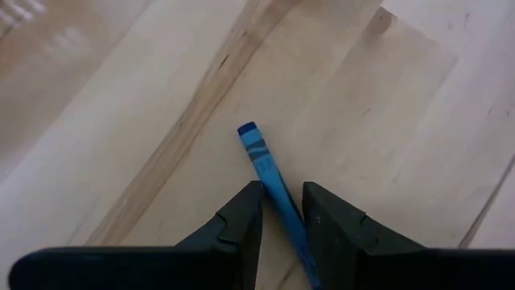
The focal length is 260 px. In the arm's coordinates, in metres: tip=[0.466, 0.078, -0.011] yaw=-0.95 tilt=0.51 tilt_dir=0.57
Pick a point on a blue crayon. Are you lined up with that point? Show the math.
Blue crayon: pixel (265, 164)
Spot straight below the gripper: (283, 192)
Offset right in the picture ≈ -0.008 m
Offset up in the picture ≈ 0.011 m
Picture right, in the arm's axes = (cos(yaw), sin(yaw)) = (cos(-0.95), sin(-0.95)) = (0.582, -0.813)
Picture up, in the arm's axes = (-sin(yaw), cos(yaw)) = (0.813, 0.582)
Move = offset right × picture right + offset up × picture up = -0.008 × (0.582, -0.813) + 0.011 × (0.813, 0.582) = (0.004, 0.013) m
Goal = tip + move = (0.466, 0.078) + (0.004, 0.013) = (0.470, 0.091) m
Distance to move = √(0.004² + 0.013²) = 0.014 m
Lined up (within 0.02 m)? 0.014 < 0.02, so yes
